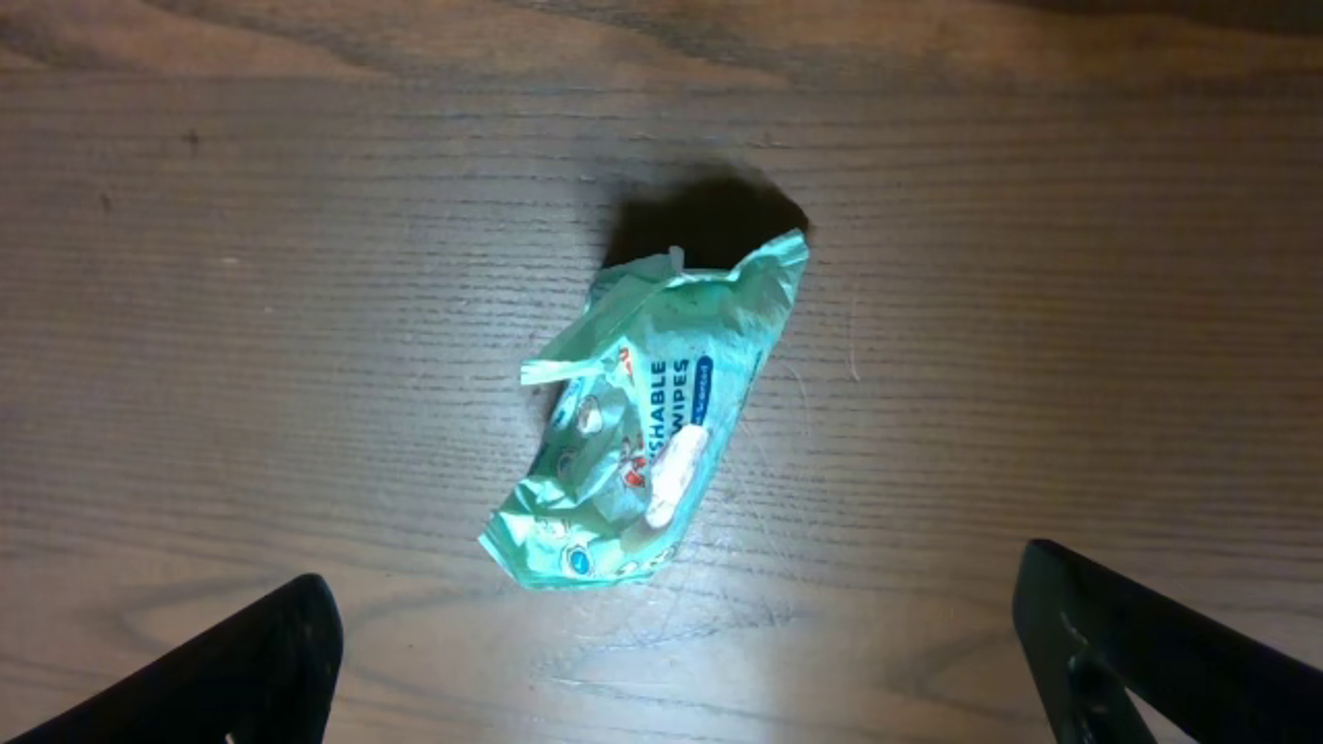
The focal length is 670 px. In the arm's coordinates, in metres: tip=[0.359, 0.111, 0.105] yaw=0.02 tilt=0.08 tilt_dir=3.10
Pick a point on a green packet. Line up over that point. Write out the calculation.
Green packet: at (658, 354)
Where the gripper would land: (680, 395)
Gap right in the image ≈ -0.005 m
Gap up in the image ≈ 0.010 m
Image right, in the arm's axes = (cos(yaw), sin(yaw)) = (cos(0.02), sin(0.02)) = (1.000, 0.020)
Image up, in the arm's axes = (-sin(yaw), cos(yaw)) = (-0.020, 1.000)
Move = gap right × image right + gap up × image up = -0.005 × (1.000, 0.020) + 0.010 × (-0.020, 1.000) = (-0.005, 0.010) m
Goal = tip + move = (0.359, 0.111) + (-0.005, 0.010) = (0.354, 0.121) m
Distance to move = √((-0.005)² + 0.010²) = 0.011 m
Lined up to begin with (within 0.02 m)? 0.011 < 0.02, so yes
